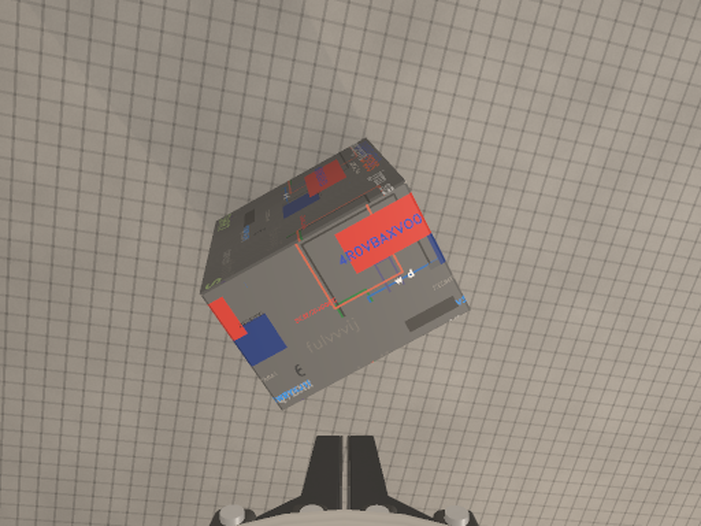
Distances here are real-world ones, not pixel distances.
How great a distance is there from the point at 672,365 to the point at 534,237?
0.117m

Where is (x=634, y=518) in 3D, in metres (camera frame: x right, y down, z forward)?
(0.172, 0.154, 0.382)

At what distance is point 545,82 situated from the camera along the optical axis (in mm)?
281

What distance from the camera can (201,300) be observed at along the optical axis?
11.64 inches

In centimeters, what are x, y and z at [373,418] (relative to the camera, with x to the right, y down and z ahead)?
(1.2, 8.2, 33.2)

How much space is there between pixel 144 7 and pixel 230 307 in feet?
0.423

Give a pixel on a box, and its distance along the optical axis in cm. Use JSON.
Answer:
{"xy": [327, 274], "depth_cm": 21.0}

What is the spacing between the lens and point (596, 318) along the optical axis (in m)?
0.328

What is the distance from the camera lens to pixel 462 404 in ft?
1.102

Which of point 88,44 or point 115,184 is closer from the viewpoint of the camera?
point 88,44

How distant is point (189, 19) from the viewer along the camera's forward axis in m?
0.253

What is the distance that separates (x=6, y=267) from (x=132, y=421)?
95 millimetres

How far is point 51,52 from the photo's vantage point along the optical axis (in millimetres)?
250

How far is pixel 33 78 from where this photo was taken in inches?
9.95

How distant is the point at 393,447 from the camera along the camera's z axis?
340 mm

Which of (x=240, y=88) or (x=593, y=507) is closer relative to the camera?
(x=240, y=88)

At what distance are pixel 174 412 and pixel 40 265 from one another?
9.6 cm

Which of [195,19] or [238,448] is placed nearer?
[195,19]
